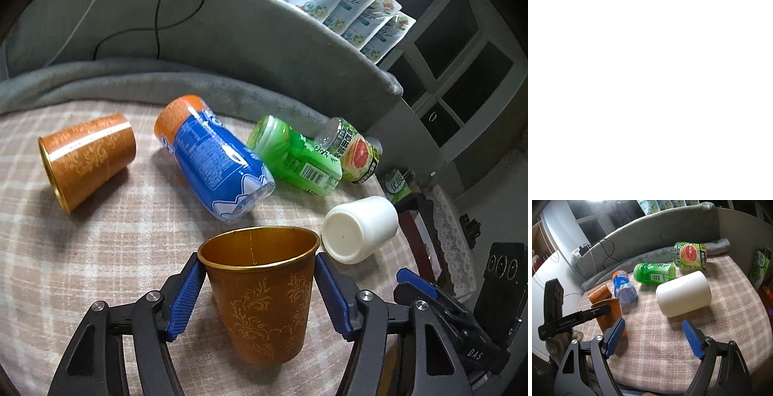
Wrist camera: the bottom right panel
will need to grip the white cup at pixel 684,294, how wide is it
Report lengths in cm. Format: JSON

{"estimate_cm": 6.7}

